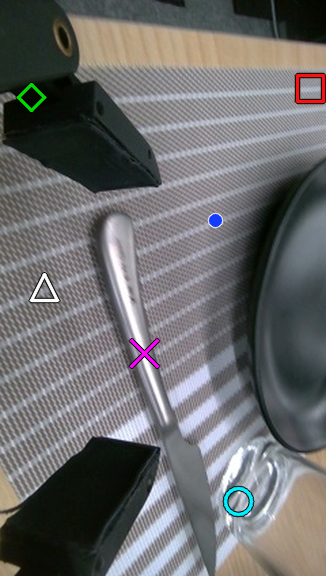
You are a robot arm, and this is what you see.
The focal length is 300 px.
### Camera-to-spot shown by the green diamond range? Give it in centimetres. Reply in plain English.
Roughly 6.3 cm.

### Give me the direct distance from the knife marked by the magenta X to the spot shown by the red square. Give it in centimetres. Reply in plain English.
Approximately 21.4 cm.

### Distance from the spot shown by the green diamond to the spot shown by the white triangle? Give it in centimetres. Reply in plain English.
About 6.8 cm apart.

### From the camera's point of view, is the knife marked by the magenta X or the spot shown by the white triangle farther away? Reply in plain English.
The knife marked by the magenta X is more distant.

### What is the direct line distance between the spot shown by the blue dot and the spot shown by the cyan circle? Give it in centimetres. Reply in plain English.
About 18.6 cm apart.

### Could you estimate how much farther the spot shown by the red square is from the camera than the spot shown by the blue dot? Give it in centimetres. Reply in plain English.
It's 4.0 cm deeper.

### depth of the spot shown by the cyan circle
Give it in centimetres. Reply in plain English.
It's about 19.7 cm away.

